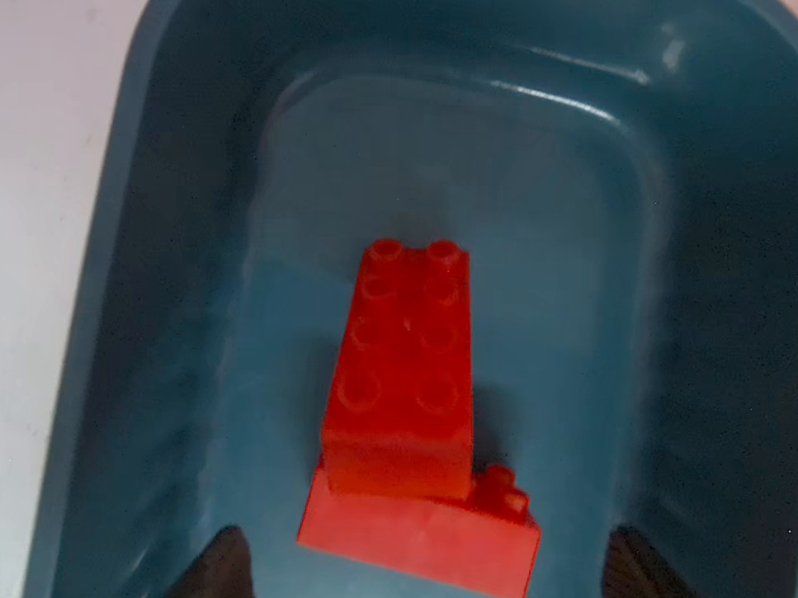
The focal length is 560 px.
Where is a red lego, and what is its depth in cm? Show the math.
Pixel: (399, 416)
Edge pixels: (336, 367), (470, 369)
Size in the image = √((470 − 336)² + (369 − 367)²) = 134 px
Physical size ≈ 3.1 cm
Depth = focal length × physical size ÷ size in the image = 560 × 3.1 ÷ 134 = 13.0 cm
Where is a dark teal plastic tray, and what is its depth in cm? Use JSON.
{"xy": [409, 63], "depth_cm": 17.5}
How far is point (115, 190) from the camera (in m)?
0.11
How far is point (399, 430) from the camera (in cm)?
11.8
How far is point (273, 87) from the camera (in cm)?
16.8
